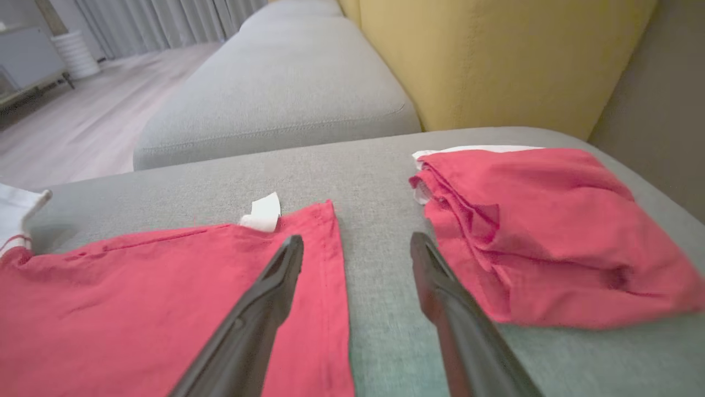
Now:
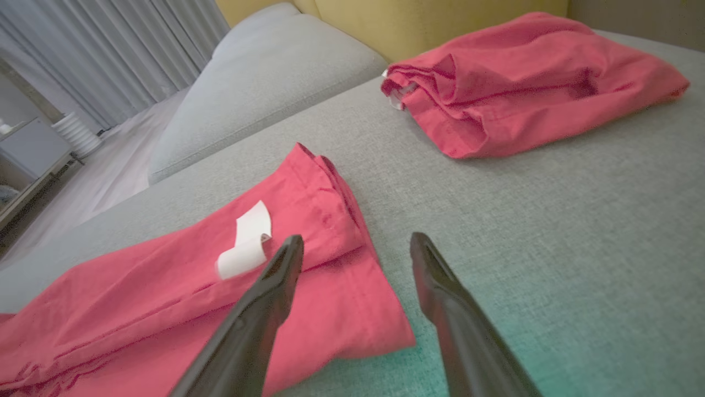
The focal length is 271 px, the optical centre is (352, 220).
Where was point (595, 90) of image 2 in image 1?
[625, 283]
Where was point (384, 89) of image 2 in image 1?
[412, 180]
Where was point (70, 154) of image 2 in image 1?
[62, 74]
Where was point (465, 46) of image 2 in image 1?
[508, 175]
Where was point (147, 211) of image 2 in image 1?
[118, 221]
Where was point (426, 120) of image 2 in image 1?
[450, 250]
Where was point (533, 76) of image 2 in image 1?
[573, 256]
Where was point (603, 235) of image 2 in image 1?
out of view
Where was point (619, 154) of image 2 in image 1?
[629, 365]
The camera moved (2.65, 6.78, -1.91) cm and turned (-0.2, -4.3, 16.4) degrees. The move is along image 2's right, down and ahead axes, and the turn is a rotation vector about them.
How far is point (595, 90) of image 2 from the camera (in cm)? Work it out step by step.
Match in image 1: (625, 283)
Lens distortion: too large to triangulate
Estimated depth ≈ 16.0 cm
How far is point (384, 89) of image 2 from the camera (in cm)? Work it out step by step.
Match in image 1: (412, 180)
Lens distortion: small
Without the rotation = (412, 180) rotated by (0.2, 4.3, -16.4) degrees = (419, 160)
Shift in y = 160 − 89 = 71 px
Pixels from centre = 160 − 220 = -60 px
Depth = (focal length × move down − pixels from centre × move ahead) ÷ shift = (271 × 6.78 − (-60) × (-1.91)) ÷ 71 = (1837.38 − 114.6) ÷ 71 = 1722.78 ÷ 71 = 24.3 cm
